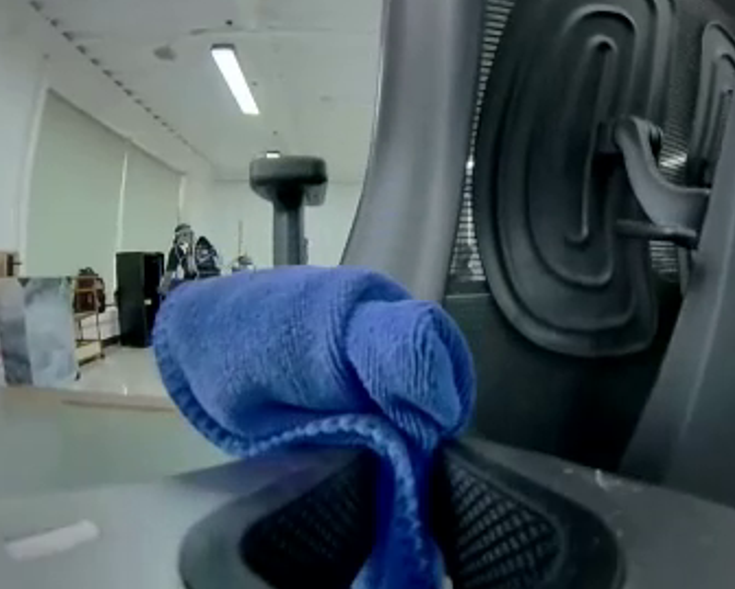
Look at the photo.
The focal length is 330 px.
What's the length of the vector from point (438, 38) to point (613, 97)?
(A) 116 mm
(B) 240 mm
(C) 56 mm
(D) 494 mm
A
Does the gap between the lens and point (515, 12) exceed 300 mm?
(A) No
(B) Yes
A
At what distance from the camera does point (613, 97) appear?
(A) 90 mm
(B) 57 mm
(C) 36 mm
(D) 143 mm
D
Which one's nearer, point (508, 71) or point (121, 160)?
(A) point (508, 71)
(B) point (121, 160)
A
